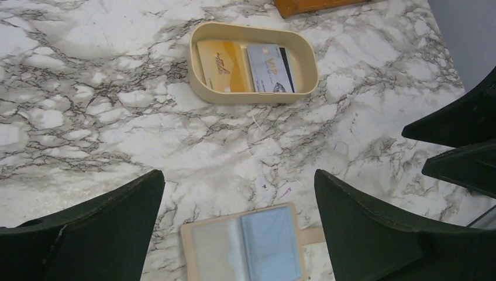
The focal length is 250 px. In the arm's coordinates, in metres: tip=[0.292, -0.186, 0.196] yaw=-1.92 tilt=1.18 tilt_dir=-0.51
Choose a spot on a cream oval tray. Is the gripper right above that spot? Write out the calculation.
Cream oval tray: pixel (212, 30)
Where the gripper would land: (188, 196)
Offset right in the image ~ 0.013 m
Offset up in the image ~ 0.219 m
Image right, in the arm's axes = (cos(yaw), sin(yaw)) = (cos(-1.92), sin(-1.92)) = (-0.342, -0.940)
Image up, in the arm's axes = (-sin(yaw), cos(yaw)) = (0.940, -0.342)
Move = offset right * image right + offset up * image up = 0.013 * (-0.342, -0.940) + 0.219 * (0.940, -0.342) = (0.201, -0.087) m
Goal = tip + move = (0.292, -0.186) + (0.201, -0.087) = (0.493, -0.273) m
Length of the move = sqrt(0.201**2 + (-0.087)**2) = 0.219 m
Lined up (within 0.02 m)? 0.219 >= 0.02, so no
